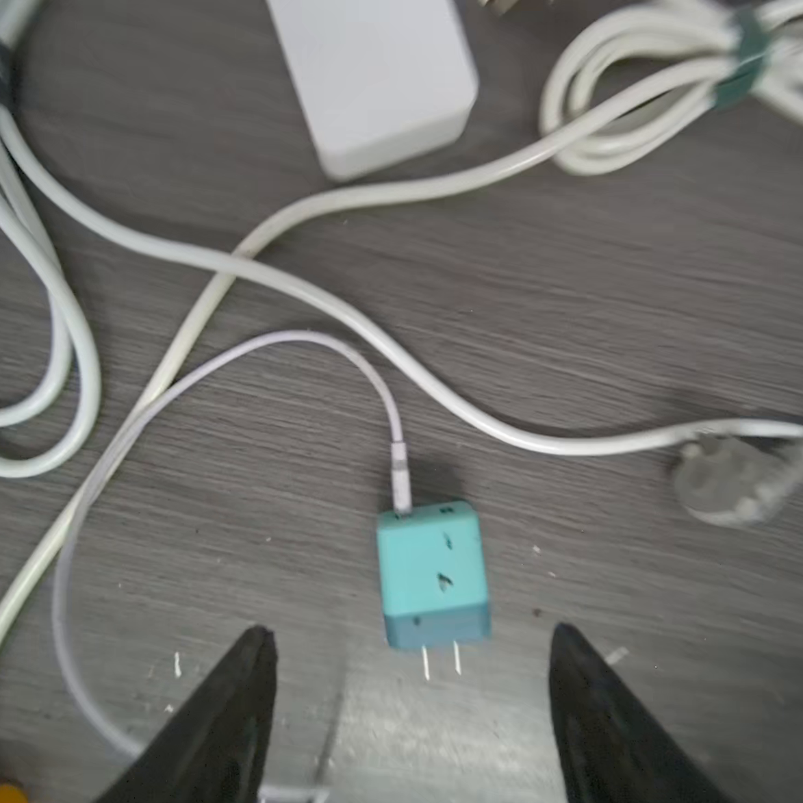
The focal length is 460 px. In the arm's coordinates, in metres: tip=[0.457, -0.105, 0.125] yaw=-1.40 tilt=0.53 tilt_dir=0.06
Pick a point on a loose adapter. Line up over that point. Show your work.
Loose adapter: at (432, 569)
Going straight down, the gripper lands at: (388, 553)
Error right in the picture ≈ 0.016 m
Error up in the picture ≈ -0.005 m
Picture right, in the arm's axes = (cos(yaw), sin(yaw)) = (cos(-1.40), sin(-1.40)) = (0.170, -0.985)
Picture up, in the arm's axes = (-sin(yaw), cos(yaw)) = (0.985, 0.170)
Move = error right * picture right + error up * picture up = 0.016 * (0.170, -0.985) + (-0.005) * (0.985, 0.170) = (-0.002, -0.017) m
Goal = tip + move = (0.457, -0.105) + (-0.002, -0.017) = (0.455, -0.122) m
Length of the move = sqrt((-0.002)^2 + (-0.017)^2) = 0.017 m
Lined up before moving (within 0.02 m)? 0.017 < 0.02, so yes
